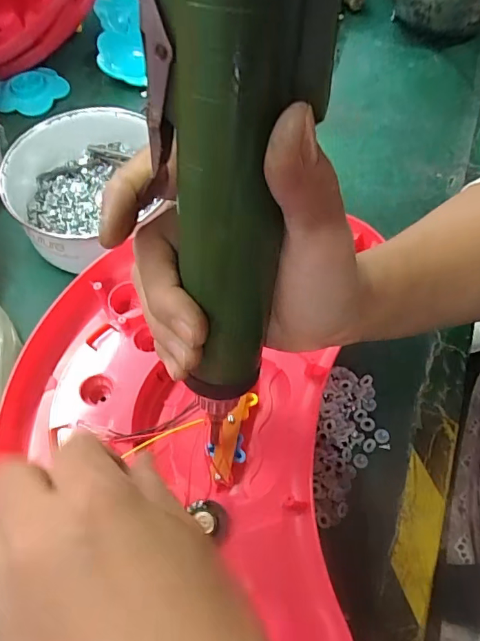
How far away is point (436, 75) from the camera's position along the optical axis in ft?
1.799

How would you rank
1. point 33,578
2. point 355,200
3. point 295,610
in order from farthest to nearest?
point 355,200
point 295,610
point 33,578

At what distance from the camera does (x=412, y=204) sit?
17.58 inches

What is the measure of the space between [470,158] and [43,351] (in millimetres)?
438

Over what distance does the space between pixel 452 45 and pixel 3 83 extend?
504 mm

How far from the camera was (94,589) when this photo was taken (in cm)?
12.1

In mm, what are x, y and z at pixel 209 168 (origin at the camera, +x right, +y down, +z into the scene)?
(-10, -49, 153)

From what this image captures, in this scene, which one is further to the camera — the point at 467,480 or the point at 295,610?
the point at 467,480

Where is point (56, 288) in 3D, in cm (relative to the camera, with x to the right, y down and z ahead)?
(-15.9, -2.6, 38.3)

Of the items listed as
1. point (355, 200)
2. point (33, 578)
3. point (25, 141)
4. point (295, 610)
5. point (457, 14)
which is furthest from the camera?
point (457, 14)

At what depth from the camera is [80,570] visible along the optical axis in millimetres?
123

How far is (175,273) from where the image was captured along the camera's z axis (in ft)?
0.618

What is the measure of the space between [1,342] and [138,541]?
23.0 centimetres

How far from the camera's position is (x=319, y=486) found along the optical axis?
0.292 m

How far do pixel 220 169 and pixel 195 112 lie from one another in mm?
18

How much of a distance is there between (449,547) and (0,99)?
57.3 cm

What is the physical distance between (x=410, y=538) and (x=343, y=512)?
1.72 inches

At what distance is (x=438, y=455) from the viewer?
0.313 meters

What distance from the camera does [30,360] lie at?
297 mm

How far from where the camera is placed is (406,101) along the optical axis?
20.54 inches

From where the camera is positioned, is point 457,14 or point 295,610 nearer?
point 295,610

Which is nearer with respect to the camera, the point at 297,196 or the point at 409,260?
the point at 297,196

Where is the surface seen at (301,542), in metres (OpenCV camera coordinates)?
(0.034, 0.126, 0.244)
